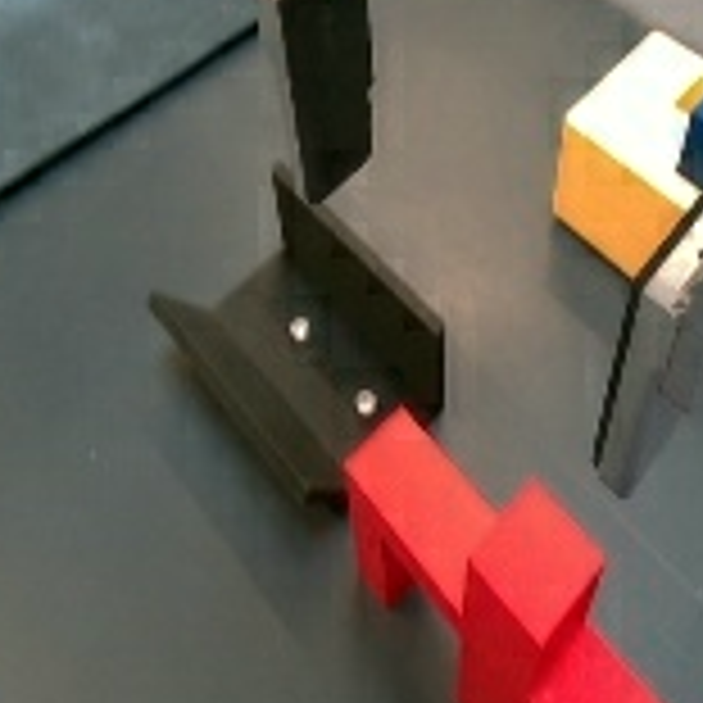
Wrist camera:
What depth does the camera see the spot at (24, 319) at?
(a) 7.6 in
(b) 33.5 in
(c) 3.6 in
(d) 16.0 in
d
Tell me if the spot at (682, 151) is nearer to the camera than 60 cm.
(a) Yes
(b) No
a
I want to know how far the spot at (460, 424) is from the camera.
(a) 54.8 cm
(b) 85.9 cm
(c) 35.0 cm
c
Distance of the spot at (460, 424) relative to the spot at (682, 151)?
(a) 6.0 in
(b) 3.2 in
a
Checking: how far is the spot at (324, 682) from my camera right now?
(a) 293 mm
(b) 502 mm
a
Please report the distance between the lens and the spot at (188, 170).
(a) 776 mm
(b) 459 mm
b
